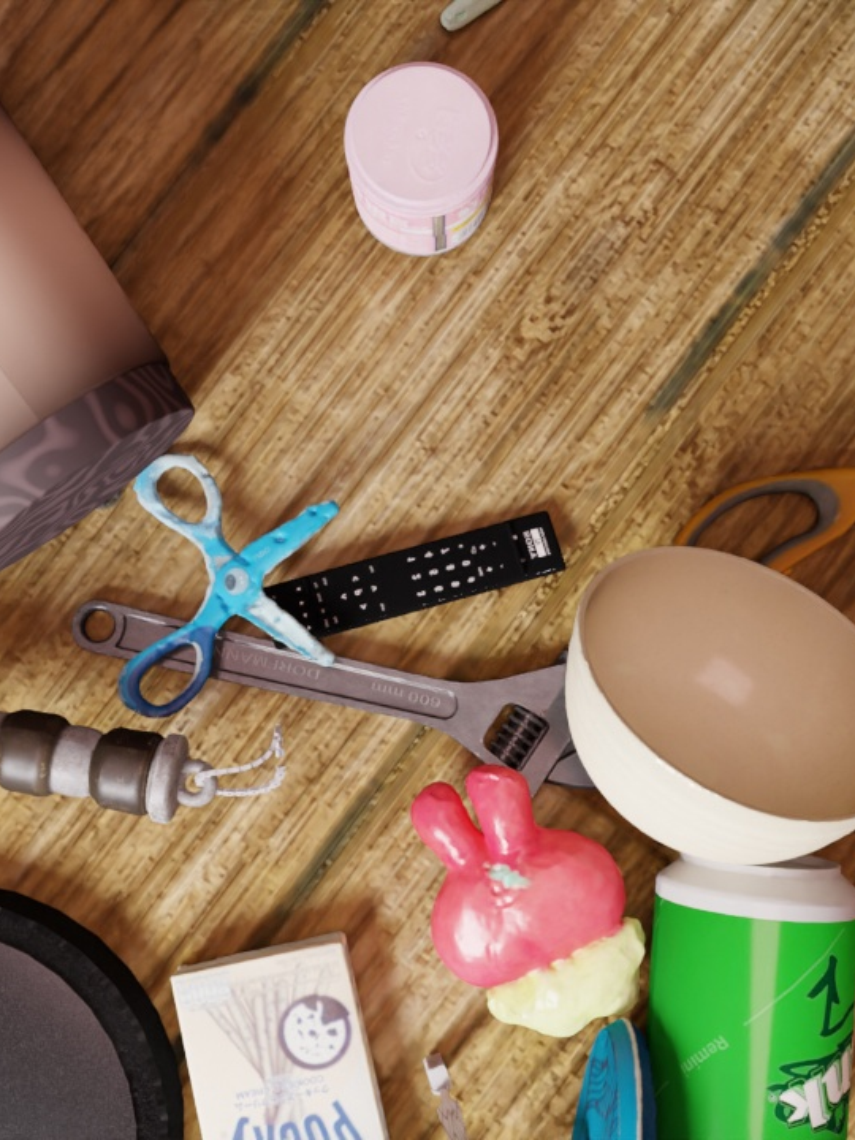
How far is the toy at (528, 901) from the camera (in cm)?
65.5
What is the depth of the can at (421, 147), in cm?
65.8
